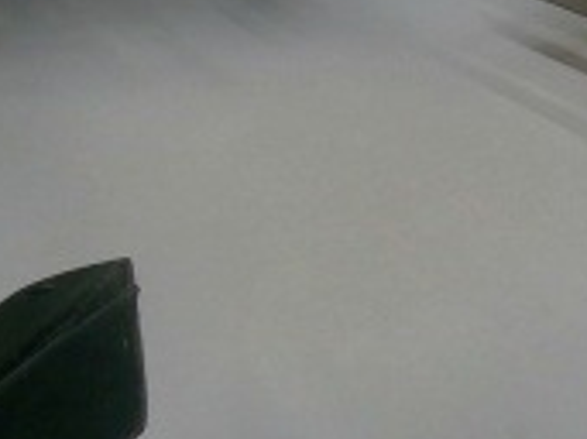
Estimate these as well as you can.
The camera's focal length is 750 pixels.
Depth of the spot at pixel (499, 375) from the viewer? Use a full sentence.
The distance from the camera to the spot at pixel (499, 375) is 18.4 centimeters.
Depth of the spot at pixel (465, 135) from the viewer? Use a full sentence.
The distance from the camera to the spot at pixel (465, 135) is 27.3 centimeters.
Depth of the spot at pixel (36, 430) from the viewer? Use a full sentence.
The distance from the camera to the spot at pixel (36, 430) is 7.3 centimeters.
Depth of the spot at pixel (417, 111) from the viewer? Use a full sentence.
The distance from the camera to the spot at pixel (417, 111) is 29.1 centimeters.
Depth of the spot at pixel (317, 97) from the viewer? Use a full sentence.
The distance from the camera to the spot at pixel (317, 97) is 30.9 centimeters.
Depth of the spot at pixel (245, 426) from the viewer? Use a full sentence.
The distance from the camera to the spot at pixel (245, 426) is 18.5 centimeters.
